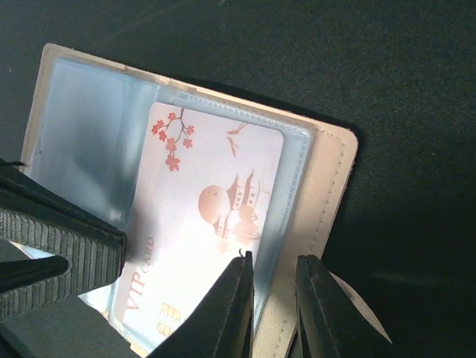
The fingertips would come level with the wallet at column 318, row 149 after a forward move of 1.6cm.
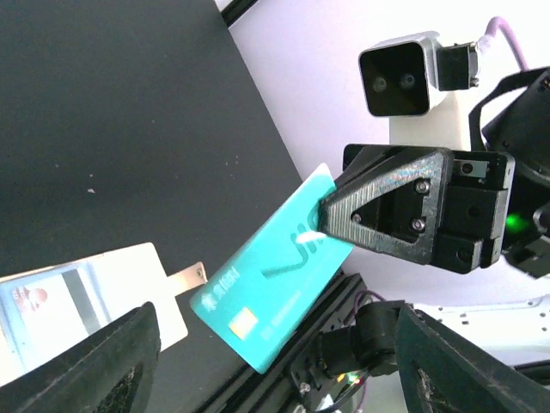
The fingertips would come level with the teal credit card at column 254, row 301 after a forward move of 3.9cm.
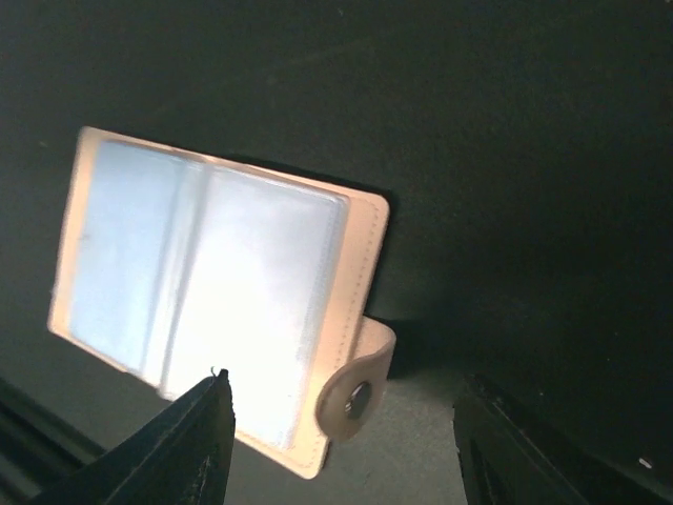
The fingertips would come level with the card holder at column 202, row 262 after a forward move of 7.7cm.
